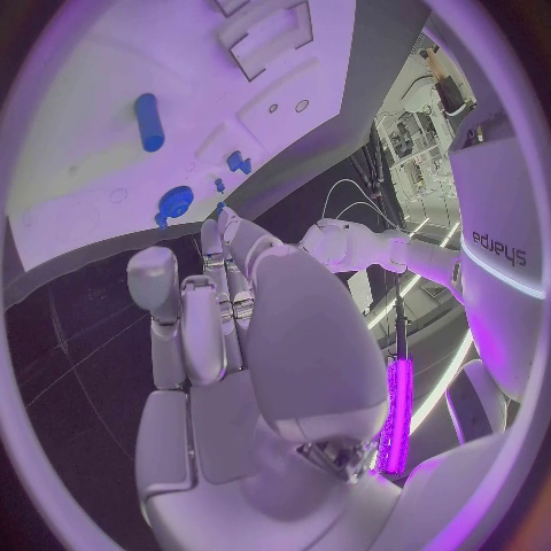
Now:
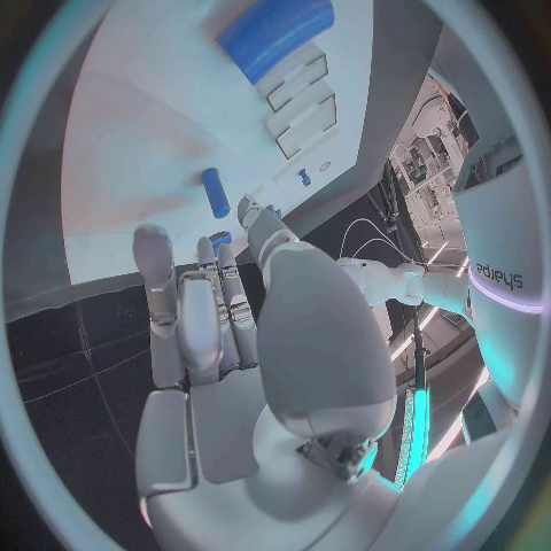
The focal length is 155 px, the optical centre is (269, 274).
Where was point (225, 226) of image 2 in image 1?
[184, 180]
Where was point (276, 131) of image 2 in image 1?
[229, 40]
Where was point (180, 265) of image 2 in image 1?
[139, 231]
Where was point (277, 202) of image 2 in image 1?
[245, 148]
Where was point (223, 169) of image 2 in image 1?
[166, 99]
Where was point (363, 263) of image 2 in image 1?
[346, 225]
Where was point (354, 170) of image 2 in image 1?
[337, 121]
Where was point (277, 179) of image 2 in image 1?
[241, 117]
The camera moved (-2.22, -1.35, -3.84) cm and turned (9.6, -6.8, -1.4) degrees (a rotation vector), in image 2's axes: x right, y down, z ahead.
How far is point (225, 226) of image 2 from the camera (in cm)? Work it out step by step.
In image 1: (184, 180)
Lens distortion: too large to triangulate
Estimated depth ≈ 26.5 cm
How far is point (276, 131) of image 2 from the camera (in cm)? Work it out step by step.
In image 1: (229, 40)
Lens distortion: too large to triangulate
Estimated depth ≈ 12.0 cm
